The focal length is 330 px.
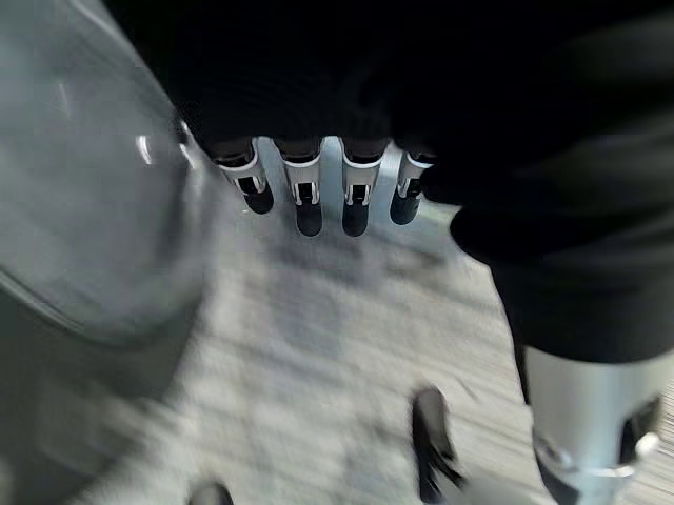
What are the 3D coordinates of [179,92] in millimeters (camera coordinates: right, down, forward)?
(-36, -40, 73)

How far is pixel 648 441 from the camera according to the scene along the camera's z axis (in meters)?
0.095

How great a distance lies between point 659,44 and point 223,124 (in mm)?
81

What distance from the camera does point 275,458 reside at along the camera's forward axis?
0.577 meters

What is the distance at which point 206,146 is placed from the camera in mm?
98

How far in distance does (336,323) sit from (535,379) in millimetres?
547

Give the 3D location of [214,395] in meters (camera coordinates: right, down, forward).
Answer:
(-0.228, 0.217, 0.581)

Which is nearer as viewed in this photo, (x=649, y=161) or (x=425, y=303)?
(x=649, y=161)

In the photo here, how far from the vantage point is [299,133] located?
0.081m

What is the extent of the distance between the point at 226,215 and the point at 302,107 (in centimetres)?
61.2

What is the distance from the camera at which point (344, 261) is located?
651mm

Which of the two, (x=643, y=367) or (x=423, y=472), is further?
(x=423, y=472)

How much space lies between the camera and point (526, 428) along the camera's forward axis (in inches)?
24.82

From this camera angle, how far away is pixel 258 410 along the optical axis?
0.585m

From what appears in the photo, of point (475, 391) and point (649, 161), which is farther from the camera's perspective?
point (475, 391)

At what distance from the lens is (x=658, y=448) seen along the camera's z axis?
2.169 ft

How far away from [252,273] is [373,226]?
0.254 m

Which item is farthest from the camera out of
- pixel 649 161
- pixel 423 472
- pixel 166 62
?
pixel 423 472

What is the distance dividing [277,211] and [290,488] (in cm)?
50.4

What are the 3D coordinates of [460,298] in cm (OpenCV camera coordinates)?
(23.8, 5.3, 66.9)

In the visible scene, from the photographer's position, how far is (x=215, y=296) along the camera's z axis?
0.606 meters

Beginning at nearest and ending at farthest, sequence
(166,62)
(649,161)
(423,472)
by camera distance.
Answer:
(649,161)
(166,62)
(423,472)

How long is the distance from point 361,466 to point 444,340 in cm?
27.6
